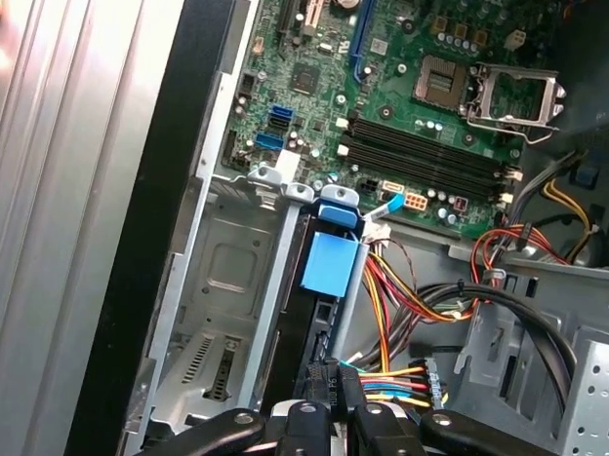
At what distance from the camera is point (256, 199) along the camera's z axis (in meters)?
0.265

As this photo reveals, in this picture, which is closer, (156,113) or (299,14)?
(156,113)

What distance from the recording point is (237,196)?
0.283 meters

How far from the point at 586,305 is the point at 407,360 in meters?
0.152

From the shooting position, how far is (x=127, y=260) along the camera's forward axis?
0.488 ft

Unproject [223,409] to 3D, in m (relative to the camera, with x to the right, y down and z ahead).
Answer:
(-0.041, 0.092, 0.194)

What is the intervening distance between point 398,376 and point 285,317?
6.0 cm

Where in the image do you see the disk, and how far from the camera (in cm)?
(330,262), 17.2 cm

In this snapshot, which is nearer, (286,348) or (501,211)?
(286,348)

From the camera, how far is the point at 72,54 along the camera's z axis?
31.4 cm

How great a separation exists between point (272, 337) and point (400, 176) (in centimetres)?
19.3

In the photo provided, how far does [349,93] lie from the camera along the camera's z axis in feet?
1.039

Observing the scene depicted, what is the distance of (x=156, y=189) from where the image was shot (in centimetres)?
15.0

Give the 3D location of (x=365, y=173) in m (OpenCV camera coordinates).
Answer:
(0.050, -0.044, 0.317)

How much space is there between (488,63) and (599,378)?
257 mm

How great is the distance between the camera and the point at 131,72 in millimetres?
319

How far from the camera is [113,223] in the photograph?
31.8 centimetres

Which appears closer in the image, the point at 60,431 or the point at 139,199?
the point at 139,199
